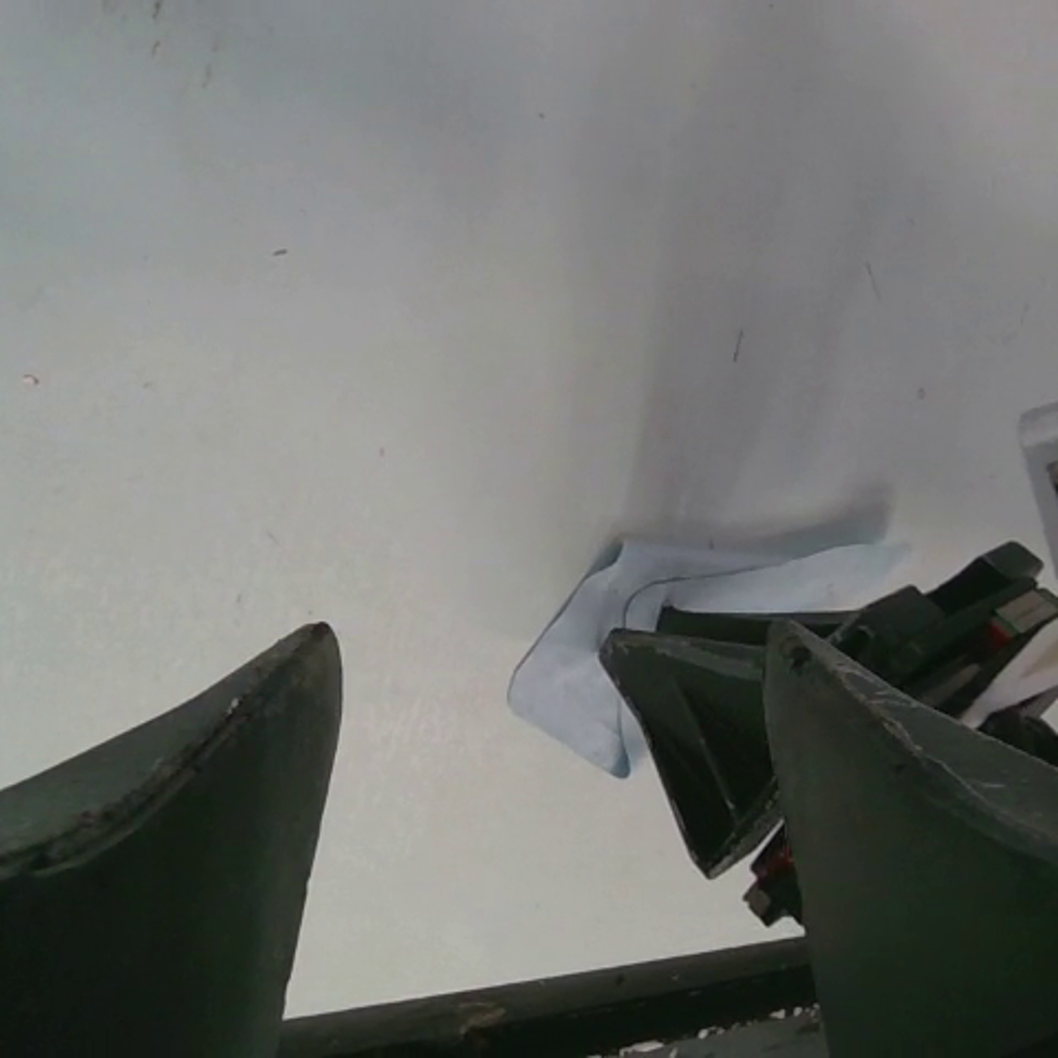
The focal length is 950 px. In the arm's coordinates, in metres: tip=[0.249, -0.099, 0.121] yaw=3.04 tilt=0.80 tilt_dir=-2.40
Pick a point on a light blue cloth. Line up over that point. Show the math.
Light blue cloth: pixel (649, 578)
Going straight down, the gripper lands at: (298, 486)
Error right in the picture ≈ 0.117 m
Error up in the picture ≈ -0.050 m
Picture right, in the arm's axes = (cos(yaw), sin(yaw)) = (cos(3.04), sin(3.04)) = (-0.995, 0.101)
Picture up, in the arm's axes = (-sin(yaw), cos(yaw)) = (-0.101, -0.995)
Move = error right × picture right + error up × picture up = 0.117 × (-0.995, 0.101) + (-0.050) × (-0.101, -0.995) = (-0.111, 0.062) m
New position = tip + move = (0.249, -0.099) + (-0.111, 0.062) = (0.138, -0.037) m
Length of the move = √((-0.111)² + 0.062²) = 0.127 m
Lined up before moving (within 0.02 m)? 0.127 ≥ 0.02, so no
